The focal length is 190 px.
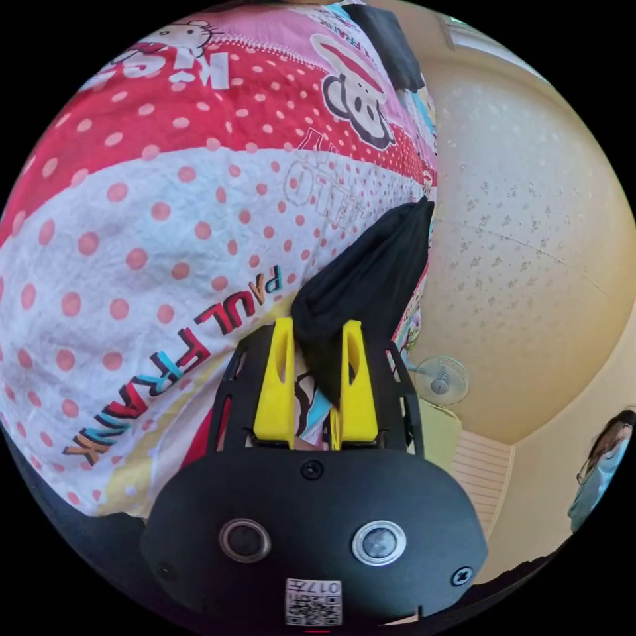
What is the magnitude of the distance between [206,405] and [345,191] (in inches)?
7.61

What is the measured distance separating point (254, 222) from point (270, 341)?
0.06 meters

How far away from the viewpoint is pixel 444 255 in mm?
1062

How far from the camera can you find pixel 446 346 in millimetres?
1454

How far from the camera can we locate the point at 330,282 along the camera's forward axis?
16.1cm

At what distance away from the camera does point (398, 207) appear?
0.27 metres

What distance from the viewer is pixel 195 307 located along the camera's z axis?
0.07m

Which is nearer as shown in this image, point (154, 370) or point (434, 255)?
point (154, 370)

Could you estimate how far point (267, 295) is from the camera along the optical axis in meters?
0.11

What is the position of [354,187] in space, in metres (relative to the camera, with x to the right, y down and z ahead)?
(0.033, -0.132, 0.151)

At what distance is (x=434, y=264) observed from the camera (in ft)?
3.74

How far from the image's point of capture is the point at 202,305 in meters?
0.07

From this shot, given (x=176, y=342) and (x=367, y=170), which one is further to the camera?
(x=367, y=170)

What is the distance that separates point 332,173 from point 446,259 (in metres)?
1.32

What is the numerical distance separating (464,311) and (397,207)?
4.393 feet

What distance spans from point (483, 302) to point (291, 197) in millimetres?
1548

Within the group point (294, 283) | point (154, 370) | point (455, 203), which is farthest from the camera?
point (455, 203)

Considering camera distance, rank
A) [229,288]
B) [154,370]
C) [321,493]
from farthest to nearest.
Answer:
1. [229,288]
2. [154,370]
3. [321,493]

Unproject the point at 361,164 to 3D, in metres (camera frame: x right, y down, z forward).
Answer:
(0.043, -0.167, 0.149)

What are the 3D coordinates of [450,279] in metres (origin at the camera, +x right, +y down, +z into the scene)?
(0.933, -0.324, 1.133)

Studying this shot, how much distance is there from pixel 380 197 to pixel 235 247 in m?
0.22

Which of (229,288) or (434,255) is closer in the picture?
(229,288)

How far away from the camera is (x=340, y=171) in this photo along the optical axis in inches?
5.02
